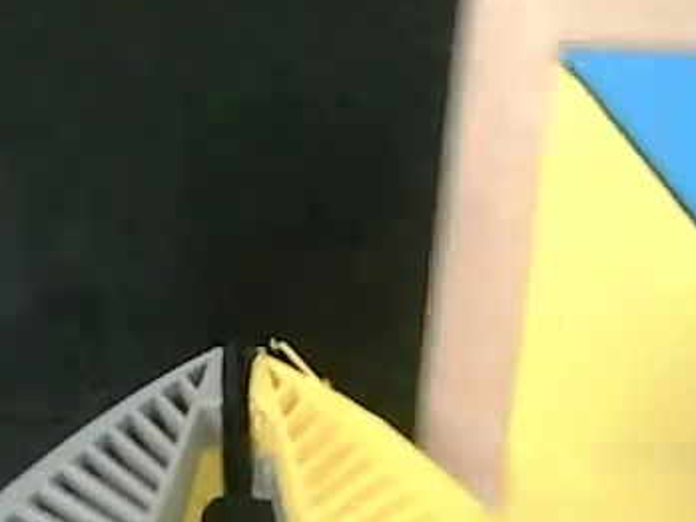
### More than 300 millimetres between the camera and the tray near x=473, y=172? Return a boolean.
false

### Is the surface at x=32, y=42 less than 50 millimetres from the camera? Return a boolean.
false

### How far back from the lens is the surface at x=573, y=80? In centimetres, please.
11.8 centimetres

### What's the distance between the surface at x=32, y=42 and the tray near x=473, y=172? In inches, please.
2.3 inches

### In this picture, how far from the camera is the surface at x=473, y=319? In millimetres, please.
123 millimetres

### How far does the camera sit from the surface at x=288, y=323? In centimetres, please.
12.2 centimetres

